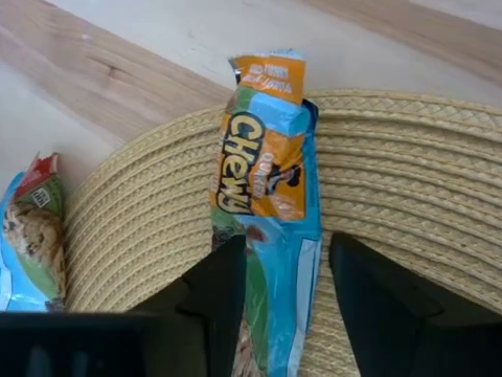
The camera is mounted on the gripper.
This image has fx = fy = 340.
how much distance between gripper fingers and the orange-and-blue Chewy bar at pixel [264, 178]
Approx. 2.9 centimeters
